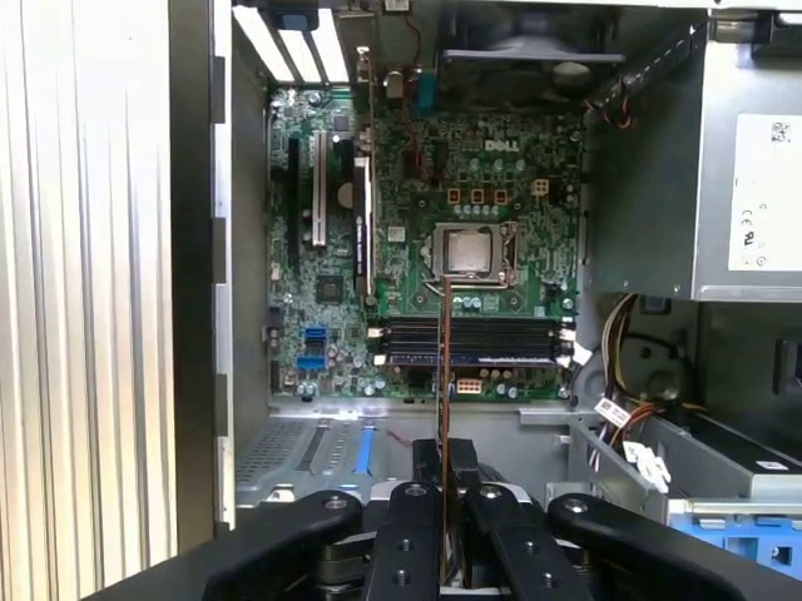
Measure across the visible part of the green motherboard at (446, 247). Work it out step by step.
Actual size: about 24.4 cm
Edges: (269, 242), (577, 251)
Apparent size = sqrt((577 - 269)^2 + (251 - 242)^2) = 308 px
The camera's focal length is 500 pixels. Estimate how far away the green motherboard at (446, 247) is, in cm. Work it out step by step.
Depth = focal length * actual size / apparent size = 500 * 24.4 / 308 = 39.6 cm
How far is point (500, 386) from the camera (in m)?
0.39
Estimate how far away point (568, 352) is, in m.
0.38
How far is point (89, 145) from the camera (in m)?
0.40
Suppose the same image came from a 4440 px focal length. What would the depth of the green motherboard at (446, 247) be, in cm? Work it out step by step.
Depth = focal length * actual size / apparent size = 4440 * 24.4 / 308 = 351.7 cm
